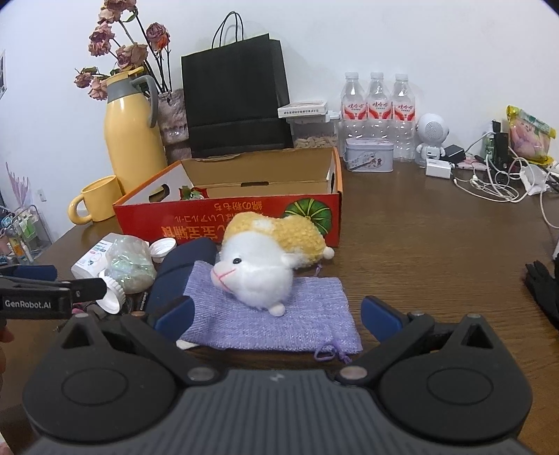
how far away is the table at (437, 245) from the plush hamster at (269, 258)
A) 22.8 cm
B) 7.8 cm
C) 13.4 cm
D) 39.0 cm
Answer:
A
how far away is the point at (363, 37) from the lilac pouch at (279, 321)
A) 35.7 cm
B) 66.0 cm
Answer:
B
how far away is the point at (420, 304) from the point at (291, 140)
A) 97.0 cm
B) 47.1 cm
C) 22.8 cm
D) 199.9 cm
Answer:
B
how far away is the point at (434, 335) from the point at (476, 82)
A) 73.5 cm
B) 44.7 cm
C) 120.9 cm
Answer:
A
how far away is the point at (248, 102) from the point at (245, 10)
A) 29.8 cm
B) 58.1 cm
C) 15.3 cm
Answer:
A
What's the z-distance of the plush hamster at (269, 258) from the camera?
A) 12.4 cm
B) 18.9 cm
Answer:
B
